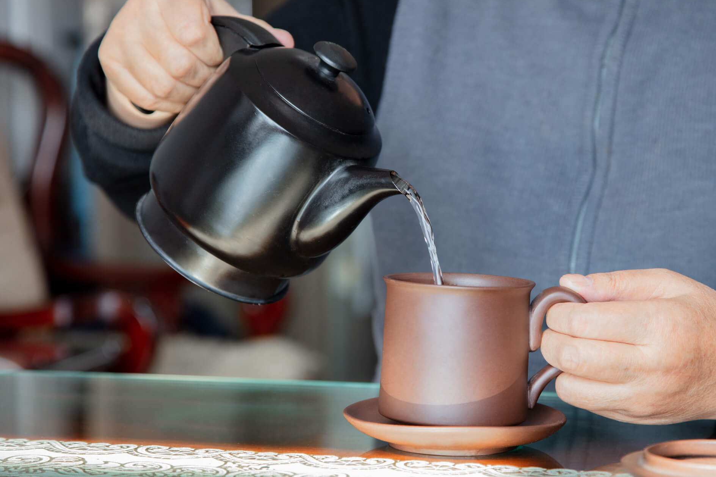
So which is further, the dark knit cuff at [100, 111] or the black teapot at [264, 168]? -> The dark knit cuff.
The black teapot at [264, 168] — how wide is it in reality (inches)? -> Around 6.0 in.
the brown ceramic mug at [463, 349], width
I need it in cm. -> Around 11.6 cm.
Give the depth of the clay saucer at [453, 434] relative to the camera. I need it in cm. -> Around 59.2 cm.
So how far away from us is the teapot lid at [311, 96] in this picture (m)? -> Around 0.613 m.
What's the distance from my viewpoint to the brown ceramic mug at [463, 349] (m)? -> Around 0.597 m.
